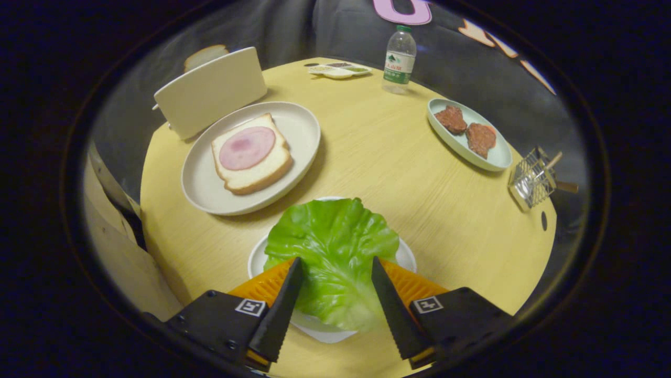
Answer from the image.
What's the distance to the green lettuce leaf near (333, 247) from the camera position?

About 14.0 centimeters.

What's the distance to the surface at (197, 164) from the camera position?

About 19.1 centimeters.

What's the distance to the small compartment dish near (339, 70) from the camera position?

About 36.2 centimeters.

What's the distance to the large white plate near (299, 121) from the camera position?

About 23.1 centimeters.

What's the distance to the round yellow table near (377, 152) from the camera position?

About 23.2 centimeters.

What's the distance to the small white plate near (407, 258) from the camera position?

About 15.3 centimeters.

